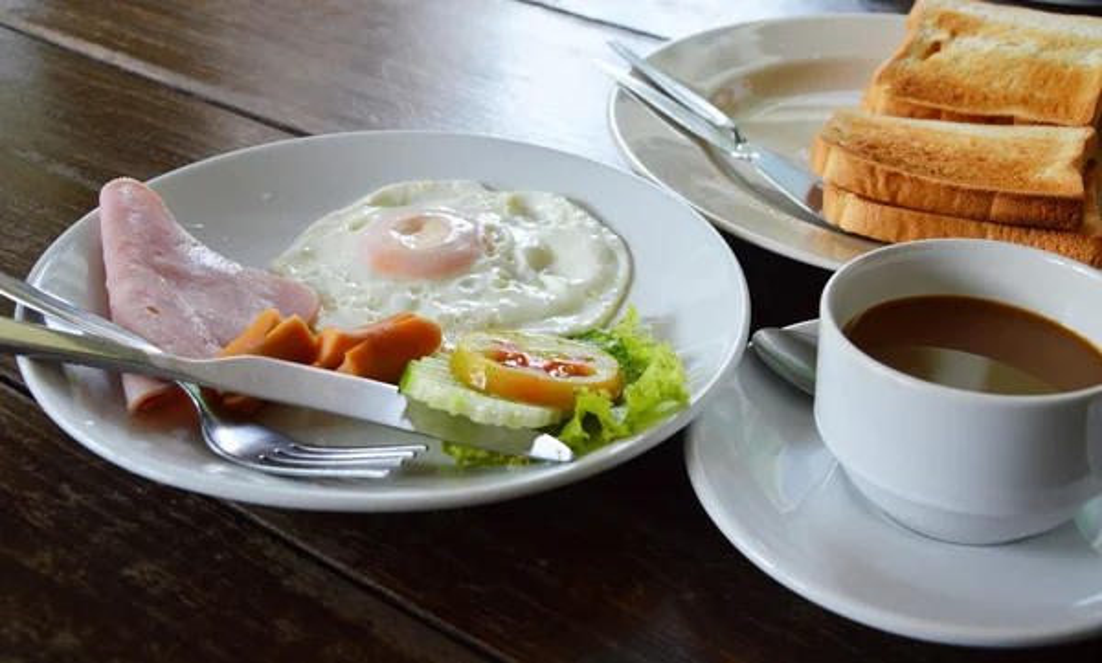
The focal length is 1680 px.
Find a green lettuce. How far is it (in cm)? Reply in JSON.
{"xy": [599, 408], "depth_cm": 48.2}
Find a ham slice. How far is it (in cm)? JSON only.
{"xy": [179, 287], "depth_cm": 55.6}
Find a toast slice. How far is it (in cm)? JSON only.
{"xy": [959, 166], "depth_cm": 65.5}
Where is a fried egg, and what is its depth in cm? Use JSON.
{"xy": [463, 261], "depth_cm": 60.6}
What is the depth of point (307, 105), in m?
0.763
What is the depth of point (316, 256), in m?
0.610
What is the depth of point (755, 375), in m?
0.531
